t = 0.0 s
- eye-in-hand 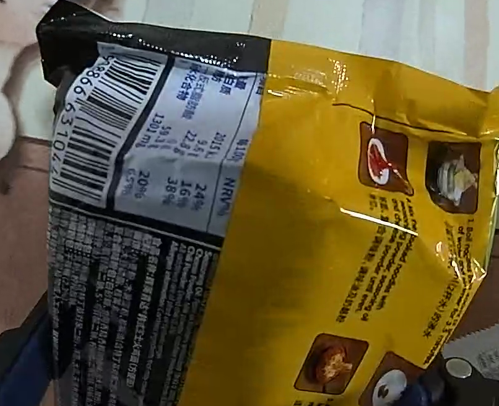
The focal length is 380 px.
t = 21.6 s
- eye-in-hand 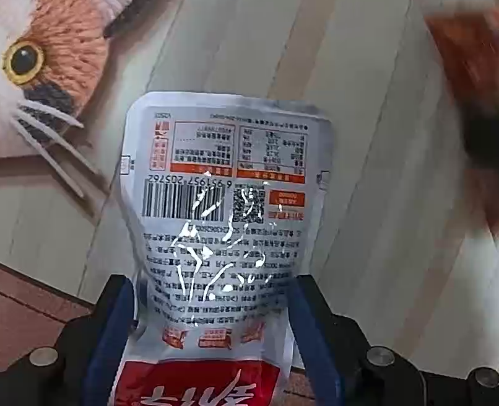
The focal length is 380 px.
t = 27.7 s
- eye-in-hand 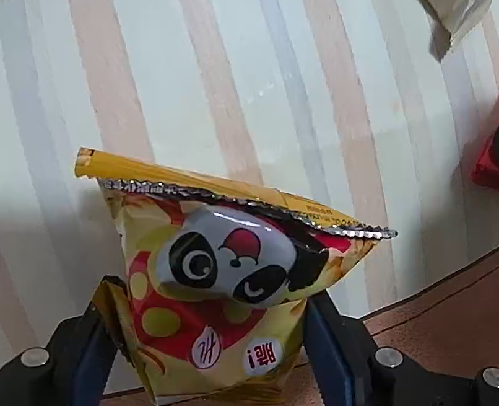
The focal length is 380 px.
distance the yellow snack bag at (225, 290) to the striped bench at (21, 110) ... 4 inches
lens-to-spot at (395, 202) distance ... 6 inches
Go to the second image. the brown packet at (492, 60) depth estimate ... 4 inches
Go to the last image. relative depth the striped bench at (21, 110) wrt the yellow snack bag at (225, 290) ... 1 inch
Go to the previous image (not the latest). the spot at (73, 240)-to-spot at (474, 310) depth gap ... 1 inch
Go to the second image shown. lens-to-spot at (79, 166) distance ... 4 inches
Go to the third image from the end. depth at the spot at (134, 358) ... 3 inches
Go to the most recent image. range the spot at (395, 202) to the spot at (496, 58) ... 4 inches
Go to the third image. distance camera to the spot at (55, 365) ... 3 inches
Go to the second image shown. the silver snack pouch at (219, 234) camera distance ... 4 inches
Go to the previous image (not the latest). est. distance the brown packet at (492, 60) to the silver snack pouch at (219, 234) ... 5 inches
